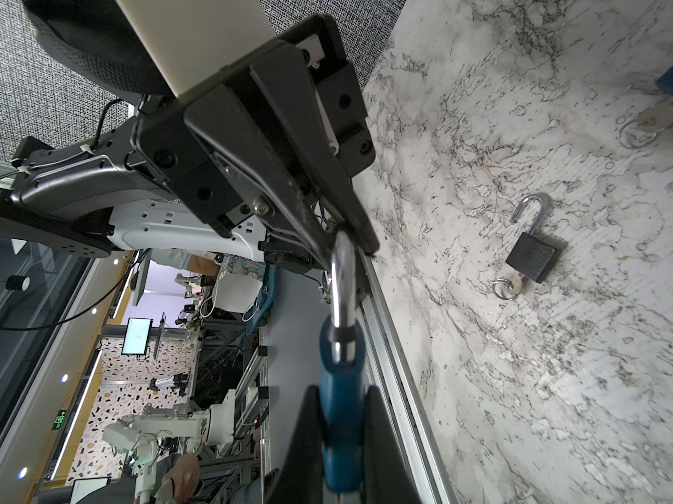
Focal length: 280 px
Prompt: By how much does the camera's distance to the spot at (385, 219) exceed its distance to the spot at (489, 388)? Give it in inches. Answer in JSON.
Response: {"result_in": 7.1}

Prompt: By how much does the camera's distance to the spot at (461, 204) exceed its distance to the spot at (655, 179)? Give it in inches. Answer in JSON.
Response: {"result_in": 5.3}

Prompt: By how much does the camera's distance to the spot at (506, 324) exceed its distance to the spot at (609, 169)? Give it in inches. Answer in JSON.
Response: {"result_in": 1.9}

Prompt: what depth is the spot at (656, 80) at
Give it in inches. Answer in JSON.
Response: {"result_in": 6.8}

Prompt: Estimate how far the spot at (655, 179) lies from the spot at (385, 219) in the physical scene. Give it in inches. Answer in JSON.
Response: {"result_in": 11.3}

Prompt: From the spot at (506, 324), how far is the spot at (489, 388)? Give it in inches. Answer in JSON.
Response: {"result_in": 2.1}

